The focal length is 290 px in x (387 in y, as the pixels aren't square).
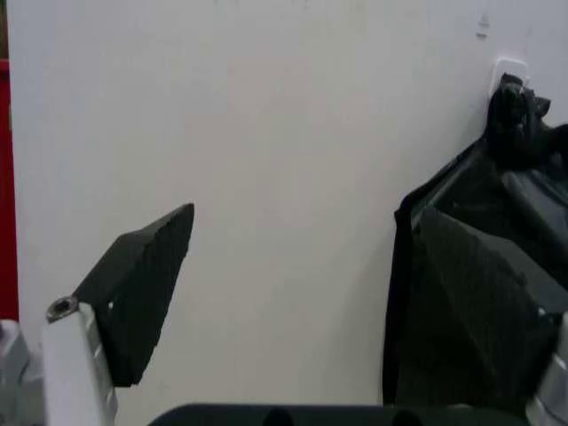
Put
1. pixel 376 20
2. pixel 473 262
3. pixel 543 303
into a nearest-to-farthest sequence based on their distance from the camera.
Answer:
pixel 543 303
pixel 473 262
pixel 376 20

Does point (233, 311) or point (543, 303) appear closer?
point (543, 303)

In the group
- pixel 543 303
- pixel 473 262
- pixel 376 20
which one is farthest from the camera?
pixel 376 20

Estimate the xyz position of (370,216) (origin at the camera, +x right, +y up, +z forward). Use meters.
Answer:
(0.143, -0.001, 0.472)

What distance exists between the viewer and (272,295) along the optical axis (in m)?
0.482

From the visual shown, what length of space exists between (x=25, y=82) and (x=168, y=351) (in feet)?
1.244

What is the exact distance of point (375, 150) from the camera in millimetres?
459

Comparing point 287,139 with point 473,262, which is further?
point 287,139

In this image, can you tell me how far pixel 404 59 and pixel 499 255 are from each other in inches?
16.54

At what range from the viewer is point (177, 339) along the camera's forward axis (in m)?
0.486

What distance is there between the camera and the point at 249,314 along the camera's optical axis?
485 millimetres

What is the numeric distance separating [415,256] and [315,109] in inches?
8.99

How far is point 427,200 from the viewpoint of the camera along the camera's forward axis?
1.432 feet

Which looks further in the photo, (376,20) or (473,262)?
(376,20)

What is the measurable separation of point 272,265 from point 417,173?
260 mm

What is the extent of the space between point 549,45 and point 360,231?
0.357 metres

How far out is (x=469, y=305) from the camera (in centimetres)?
9.5

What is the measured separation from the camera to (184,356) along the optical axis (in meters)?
0.490

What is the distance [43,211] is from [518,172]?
2.394 ft

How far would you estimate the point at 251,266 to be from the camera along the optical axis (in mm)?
475

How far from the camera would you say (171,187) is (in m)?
0.454

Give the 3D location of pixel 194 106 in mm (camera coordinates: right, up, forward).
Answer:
(-136, 126, 441)

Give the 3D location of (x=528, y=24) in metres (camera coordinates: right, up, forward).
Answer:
(0.375, 0.220, 0.439)
